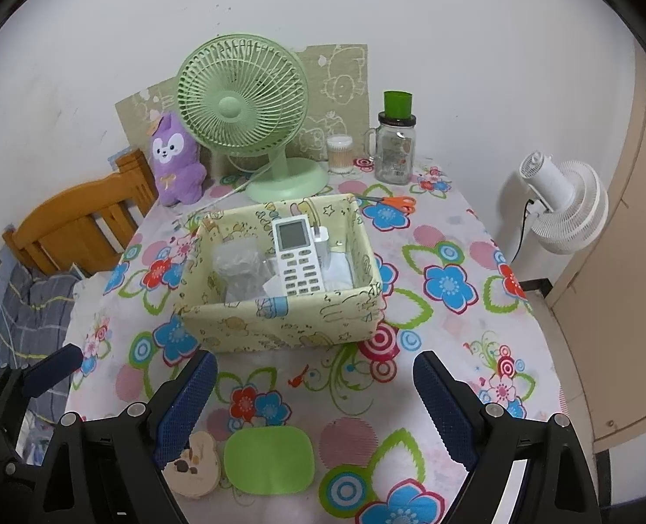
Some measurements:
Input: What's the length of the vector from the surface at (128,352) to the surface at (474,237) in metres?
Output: 0.572
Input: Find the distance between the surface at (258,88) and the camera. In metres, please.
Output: 0.302
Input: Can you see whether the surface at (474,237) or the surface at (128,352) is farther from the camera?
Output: surface at (474,237)
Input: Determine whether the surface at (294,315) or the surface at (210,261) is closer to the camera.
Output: surface at (294,315)
